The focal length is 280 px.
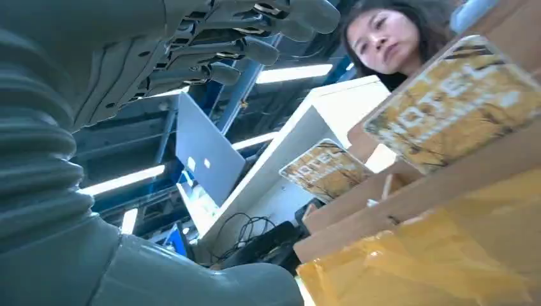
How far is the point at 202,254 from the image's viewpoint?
1027 millimetres

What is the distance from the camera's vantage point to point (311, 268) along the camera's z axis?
19.7 centimetres

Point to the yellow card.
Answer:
(454, 104)

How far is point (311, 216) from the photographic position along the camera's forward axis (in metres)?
0.222
